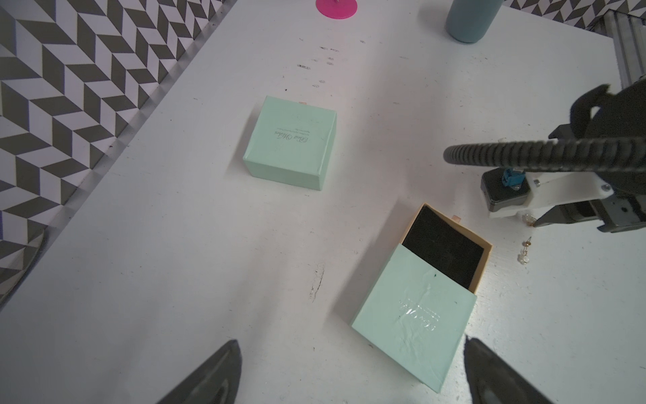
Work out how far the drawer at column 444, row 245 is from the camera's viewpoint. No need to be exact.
Roughly 0.26 metres.
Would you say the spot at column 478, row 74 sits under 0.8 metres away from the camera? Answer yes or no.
Yes.
